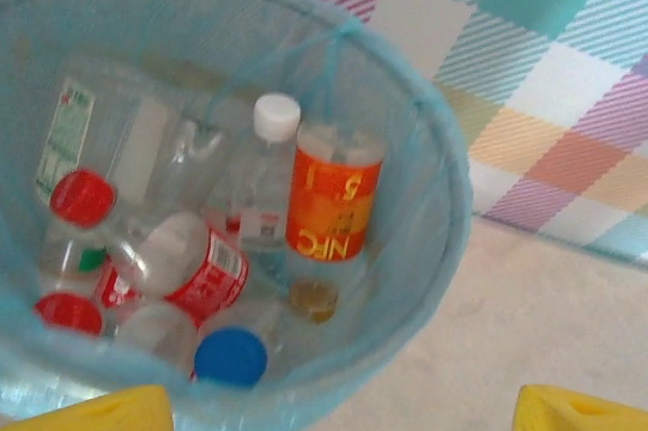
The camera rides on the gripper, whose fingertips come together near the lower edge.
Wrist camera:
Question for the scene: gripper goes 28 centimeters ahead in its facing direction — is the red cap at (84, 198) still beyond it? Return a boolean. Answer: False
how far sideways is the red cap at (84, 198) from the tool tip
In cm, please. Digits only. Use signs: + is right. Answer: -14.1
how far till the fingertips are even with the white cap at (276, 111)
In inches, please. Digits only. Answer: 10.2
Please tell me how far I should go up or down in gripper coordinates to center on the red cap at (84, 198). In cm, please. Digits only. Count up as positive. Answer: -2.3
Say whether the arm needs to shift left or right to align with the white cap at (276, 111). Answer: left
